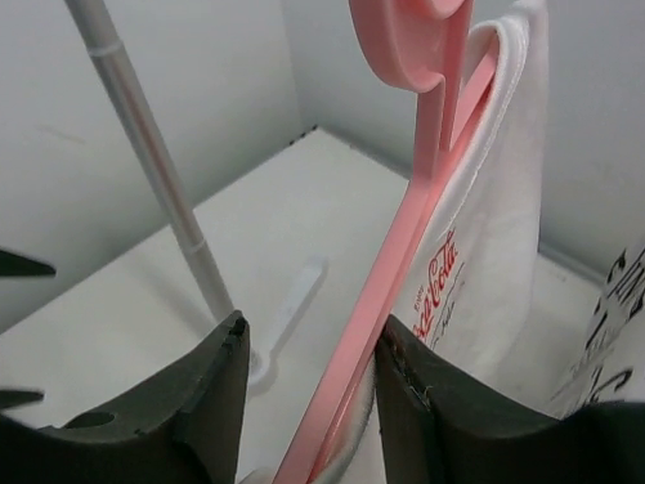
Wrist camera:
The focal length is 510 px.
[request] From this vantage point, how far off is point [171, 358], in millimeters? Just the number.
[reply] 652
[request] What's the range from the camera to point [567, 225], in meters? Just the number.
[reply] 0.698
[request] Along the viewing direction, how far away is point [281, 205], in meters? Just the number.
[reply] 0.817
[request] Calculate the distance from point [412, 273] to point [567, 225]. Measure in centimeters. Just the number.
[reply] 63.3
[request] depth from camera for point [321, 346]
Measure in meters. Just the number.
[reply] 0.637
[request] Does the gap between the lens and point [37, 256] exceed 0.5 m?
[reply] yes
